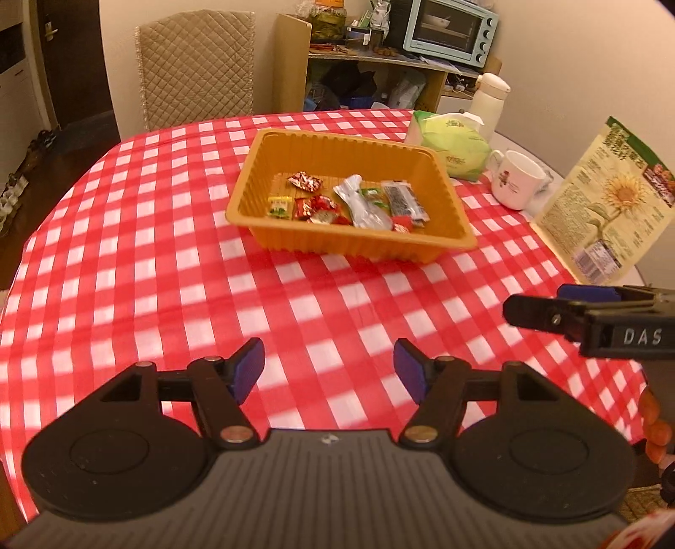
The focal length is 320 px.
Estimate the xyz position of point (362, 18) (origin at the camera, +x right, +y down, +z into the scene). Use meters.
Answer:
(0.144, -1.073, 1.042)

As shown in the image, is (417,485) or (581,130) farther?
(581,130)

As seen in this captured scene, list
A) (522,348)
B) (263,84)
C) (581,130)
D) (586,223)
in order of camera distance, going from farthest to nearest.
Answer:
(263,84) > (581,130) > (586,223) > (522,348)

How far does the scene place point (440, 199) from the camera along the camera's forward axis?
400mm

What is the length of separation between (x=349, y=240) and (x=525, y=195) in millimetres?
355

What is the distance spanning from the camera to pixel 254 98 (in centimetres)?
125.4

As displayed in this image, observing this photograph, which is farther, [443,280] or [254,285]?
[443,280]

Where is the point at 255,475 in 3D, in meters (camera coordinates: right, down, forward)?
(-0.014, 0.038, 0.047)

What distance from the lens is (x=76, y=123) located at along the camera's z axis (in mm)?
2027

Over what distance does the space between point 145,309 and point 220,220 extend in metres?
0.15

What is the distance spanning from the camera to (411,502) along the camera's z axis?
4.0cm

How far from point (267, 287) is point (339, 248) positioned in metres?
0.09

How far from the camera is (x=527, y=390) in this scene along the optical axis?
0.07 metres

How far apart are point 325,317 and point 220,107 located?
104.2 centimetres

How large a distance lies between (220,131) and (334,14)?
0.83 metres

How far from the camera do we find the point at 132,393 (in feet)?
0.25

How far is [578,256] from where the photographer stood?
1.310 ft

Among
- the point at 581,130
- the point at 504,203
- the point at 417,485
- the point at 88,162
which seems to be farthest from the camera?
the point at 88,162

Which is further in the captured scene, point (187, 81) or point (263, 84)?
point (263, 84)

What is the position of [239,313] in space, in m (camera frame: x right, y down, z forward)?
(-0.090, 0.047, 0.305)

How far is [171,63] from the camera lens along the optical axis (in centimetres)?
82.1

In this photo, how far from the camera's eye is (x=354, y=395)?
26.9cm

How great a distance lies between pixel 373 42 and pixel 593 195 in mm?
988
